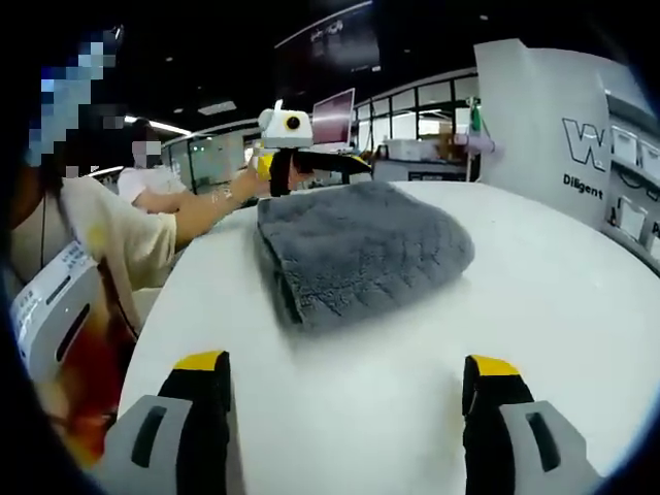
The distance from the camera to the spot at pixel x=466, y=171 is 2159 mm.
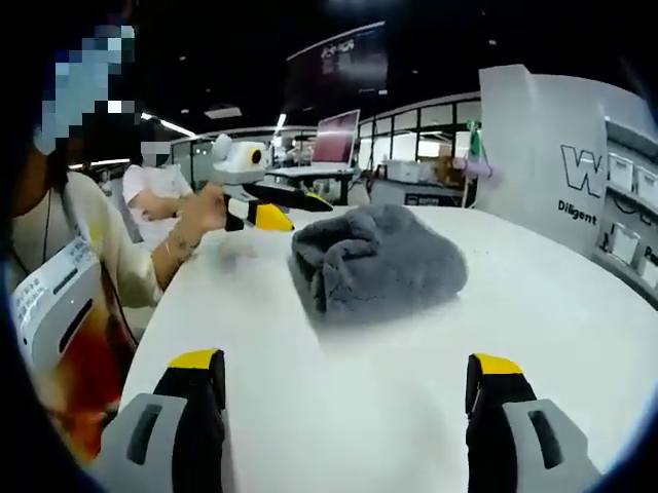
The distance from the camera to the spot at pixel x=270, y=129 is 5072 mm.
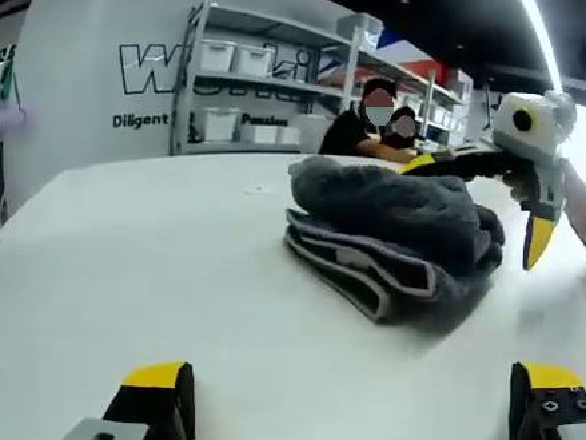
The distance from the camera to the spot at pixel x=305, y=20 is 2646 mm.
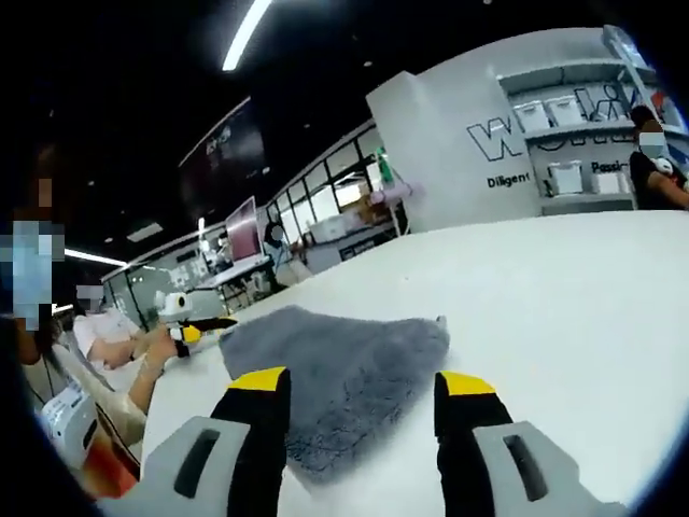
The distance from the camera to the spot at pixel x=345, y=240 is 2400 mm.
